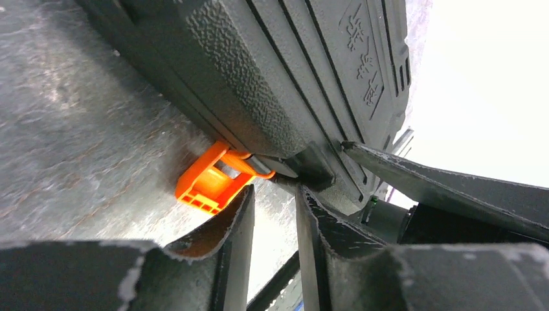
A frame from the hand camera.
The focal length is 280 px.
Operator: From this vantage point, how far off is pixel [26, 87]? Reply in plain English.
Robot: Looks like 94 mm.
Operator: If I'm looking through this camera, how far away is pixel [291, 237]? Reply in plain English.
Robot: 285 mm.
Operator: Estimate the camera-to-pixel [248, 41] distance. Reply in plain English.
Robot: It's roughly 83 mm from the lens.
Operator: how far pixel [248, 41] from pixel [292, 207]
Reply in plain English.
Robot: Close to 205 mm.
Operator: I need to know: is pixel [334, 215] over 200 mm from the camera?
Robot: No.
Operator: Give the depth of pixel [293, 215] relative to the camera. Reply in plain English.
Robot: Roughly 278 mm.
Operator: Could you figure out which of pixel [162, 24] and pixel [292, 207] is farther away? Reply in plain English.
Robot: Pixel [292, 207], by depth.
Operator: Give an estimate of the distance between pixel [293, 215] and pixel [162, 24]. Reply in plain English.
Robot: Looks like 229 mm.
